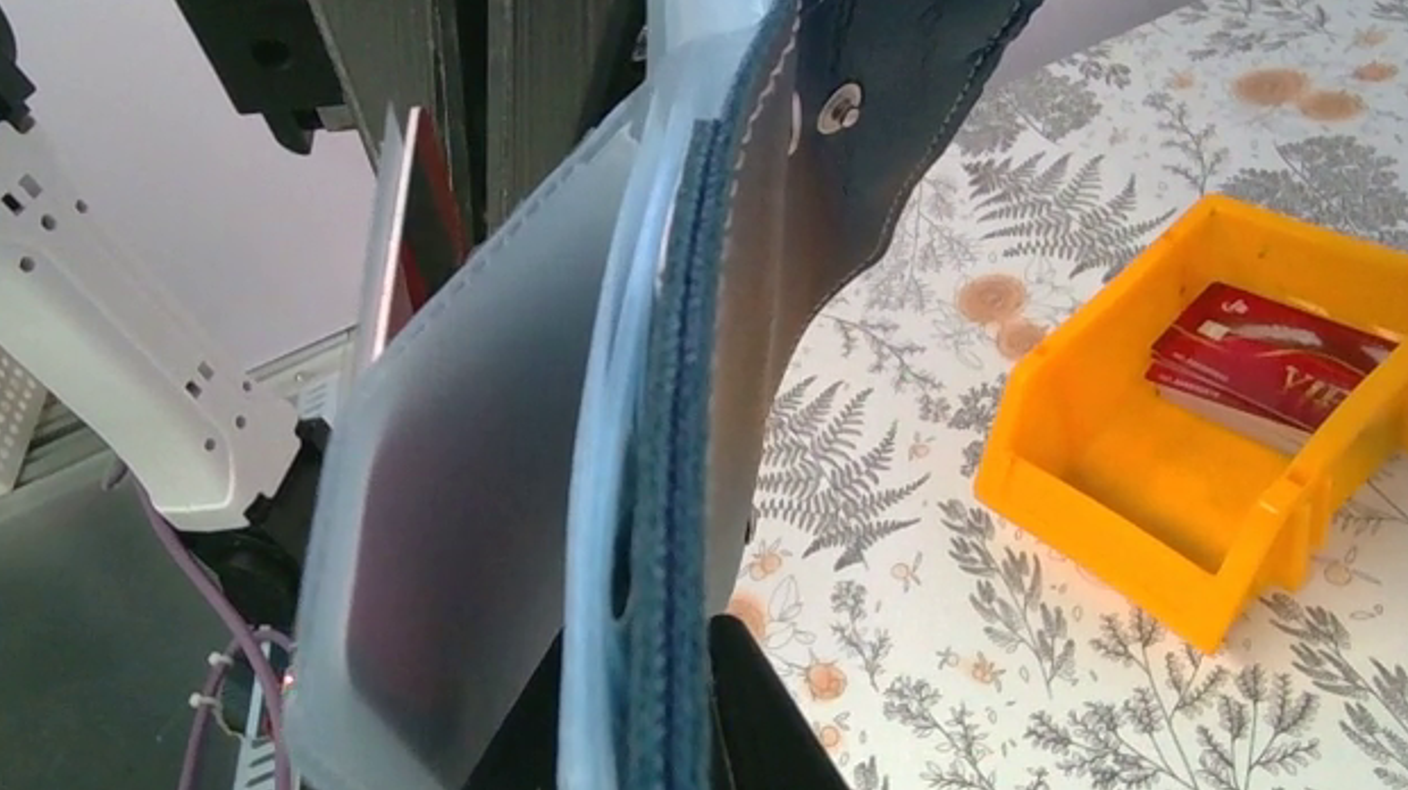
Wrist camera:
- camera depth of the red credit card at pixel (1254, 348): 44.5 cm
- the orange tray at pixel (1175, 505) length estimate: 18.2 cm
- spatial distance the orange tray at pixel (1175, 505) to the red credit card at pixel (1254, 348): 8.1 cm
